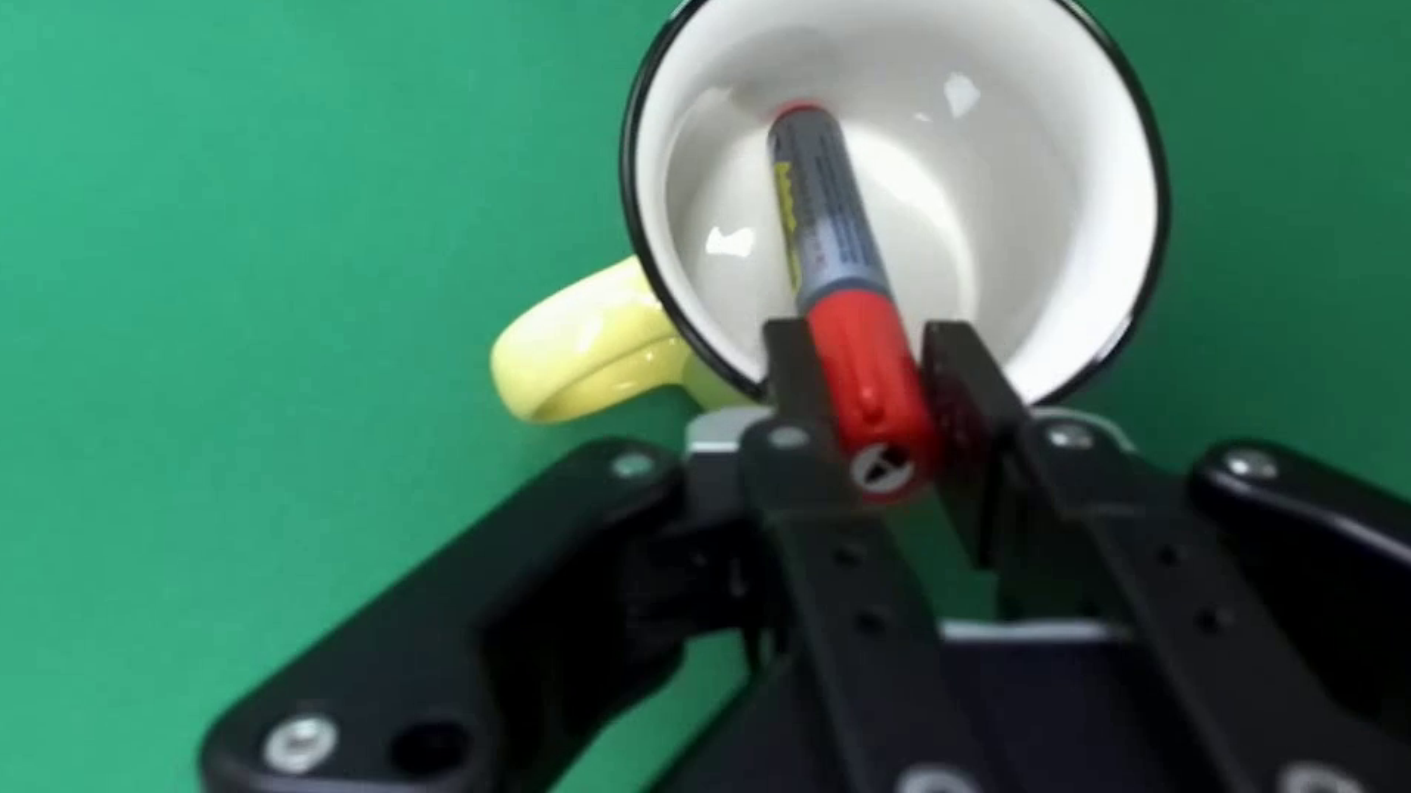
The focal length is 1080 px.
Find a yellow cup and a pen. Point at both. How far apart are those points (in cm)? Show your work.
Yellow cup: pixel (1035, 86), depth: about 18.8 cm
Pen: pixel (826, 212), depth: about 18.2 cm
Gap across the image: about 4.3 cm
Depth gap = 18.8 - 18.2 = 0.6 cm
Total distance = sqrt(gap across the image^2 + depth gap^2) = sqrt(4.3^2 + 0.6^2) = 4.3 cm
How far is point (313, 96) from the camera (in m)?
0.27
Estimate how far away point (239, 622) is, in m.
0.24
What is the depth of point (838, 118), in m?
0.21
